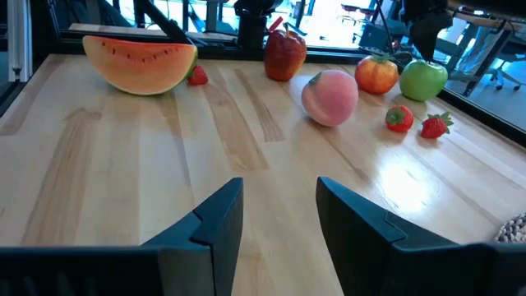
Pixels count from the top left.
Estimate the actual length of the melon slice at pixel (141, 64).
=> 0.131 m
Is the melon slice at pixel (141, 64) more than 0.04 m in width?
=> yes
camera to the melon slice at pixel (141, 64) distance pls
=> 0.354 m
